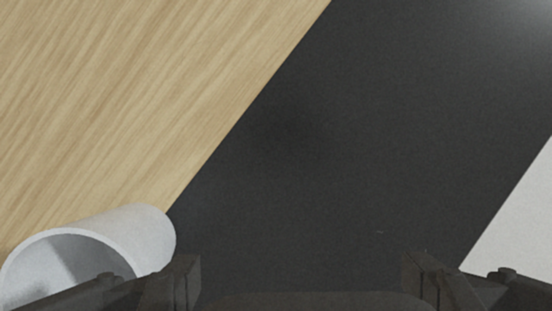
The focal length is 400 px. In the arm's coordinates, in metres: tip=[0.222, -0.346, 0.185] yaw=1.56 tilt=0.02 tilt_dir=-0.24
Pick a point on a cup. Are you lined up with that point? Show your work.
Cup: at (88, 254)
Spot straight below the gripper: (290, 178)
Error right in the image ~ -0.141 m
Error up in the image ~ -0.048 m
Image right, in the arm's axes = (cos(yaw), sin(yaw)) = (cos(1.56), sin(1.56)) = (0.011, 1.000)
Image up, in the arm's axes = (-sin(yaw), cos(yaw)) = (-1.000, 0.011)
Move = error right * image right + error up * image up = -0.141 * (0.011, 1.000) + (-0.048) * (-1.000, 0.011) = (0.046, -0.142) m
Target = tip + move = (0.222, -0.346) + (0.046, -0.142) = (0.268, -0.488) m
Distance to move = sqrt(0.046**2 + (-0.142)**2) = 0.149 m
Lined up (within 0.02 m)? 0.149 >= 0.02, so no
